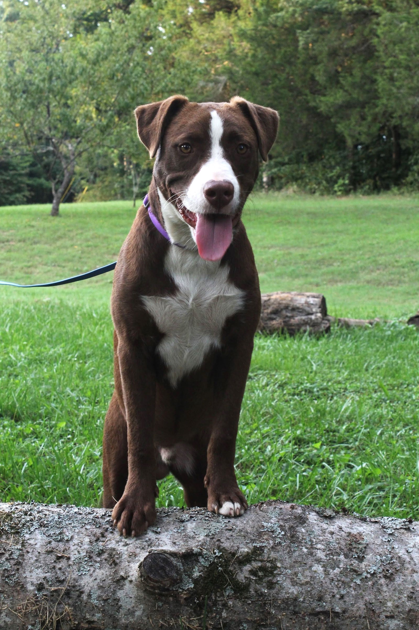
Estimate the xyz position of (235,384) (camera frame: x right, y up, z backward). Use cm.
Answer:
(9, -26, -218)

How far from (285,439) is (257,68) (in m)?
24.2

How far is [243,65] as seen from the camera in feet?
83.3

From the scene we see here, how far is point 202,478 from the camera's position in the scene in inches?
100

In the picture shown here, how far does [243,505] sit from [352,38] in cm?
2478

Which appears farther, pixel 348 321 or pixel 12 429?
pixel 348 321

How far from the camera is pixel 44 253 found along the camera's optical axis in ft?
55.2

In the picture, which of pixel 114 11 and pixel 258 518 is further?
pixel 114 11

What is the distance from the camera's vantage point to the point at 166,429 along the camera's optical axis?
2424 millimetres

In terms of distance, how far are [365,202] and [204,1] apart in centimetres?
1378

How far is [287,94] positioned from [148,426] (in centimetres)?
2507

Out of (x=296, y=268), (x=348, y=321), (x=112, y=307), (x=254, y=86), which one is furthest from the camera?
(x=254, y=86)

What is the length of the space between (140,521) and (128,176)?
33411 mm

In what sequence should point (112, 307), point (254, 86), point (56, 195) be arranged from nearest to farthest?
point (112, 307)
point (56, 195)
point (254, 86)

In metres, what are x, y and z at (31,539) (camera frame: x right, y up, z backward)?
(-0.53, -0.67, -1.78)

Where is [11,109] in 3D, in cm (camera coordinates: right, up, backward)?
(-613, 634, -1838)

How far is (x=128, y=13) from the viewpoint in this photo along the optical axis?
29.7 metres

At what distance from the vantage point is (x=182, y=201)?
2164 mm

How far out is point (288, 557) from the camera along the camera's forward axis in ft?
5.74

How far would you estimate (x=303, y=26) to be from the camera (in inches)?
971

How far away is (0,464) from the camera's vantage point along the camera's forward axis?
310cm

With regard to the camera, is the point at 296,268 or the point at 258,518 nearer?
the point at 258,518

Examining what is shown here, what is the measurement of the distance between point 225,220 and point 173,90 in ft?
66.5
